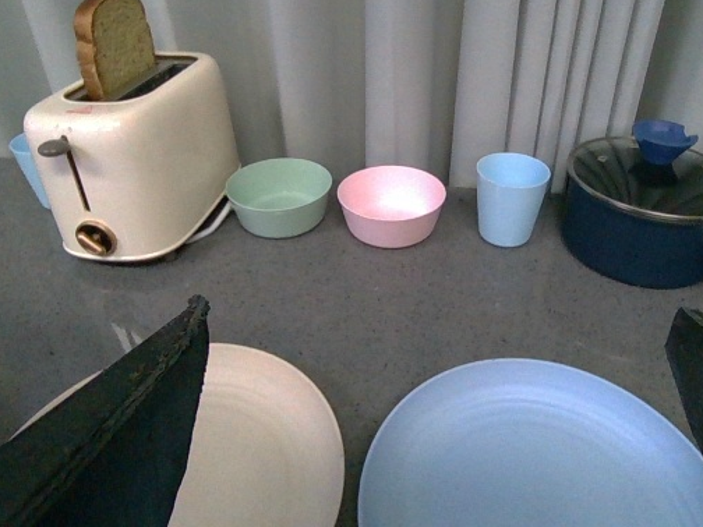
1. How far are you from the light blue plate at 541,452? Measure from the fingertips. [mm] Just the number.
330
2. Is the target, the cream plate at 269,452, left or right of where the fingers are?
left
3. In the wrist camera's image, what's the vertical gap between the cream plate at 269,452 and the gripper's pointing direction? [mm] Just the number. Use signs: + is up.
-262
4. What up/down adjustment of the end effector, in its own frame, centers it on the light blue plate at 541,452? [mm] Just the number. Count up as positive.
-269
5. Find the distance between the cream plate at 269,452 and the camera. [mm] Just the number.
369
